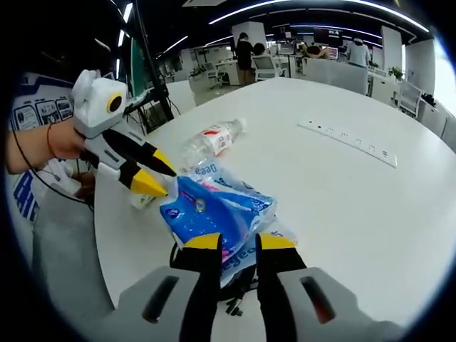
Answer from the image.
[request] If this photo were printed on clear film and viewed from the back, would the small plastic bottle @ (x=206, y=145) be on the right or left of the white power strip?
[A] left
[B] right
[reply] B
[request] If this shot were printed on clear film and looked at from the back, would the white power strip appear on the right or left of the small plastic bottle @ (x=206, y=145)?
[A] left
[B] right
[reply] A
